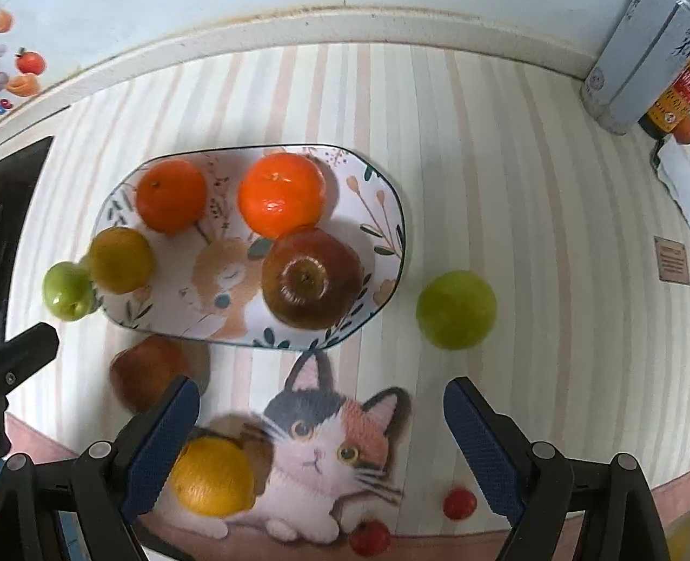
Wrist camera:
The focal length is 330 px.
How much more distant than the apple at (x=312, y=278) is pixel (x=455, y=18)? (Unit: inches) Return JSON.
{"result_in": 2.9}
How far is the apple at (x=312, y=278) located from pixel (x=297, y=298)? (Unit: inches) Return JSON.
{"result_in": 0.6}
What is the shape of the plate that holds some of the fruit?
The plate is an elongated oval.
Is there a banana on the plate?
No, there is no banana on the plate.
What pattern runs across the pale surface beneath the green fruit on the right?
Stripes in muted, pale colours
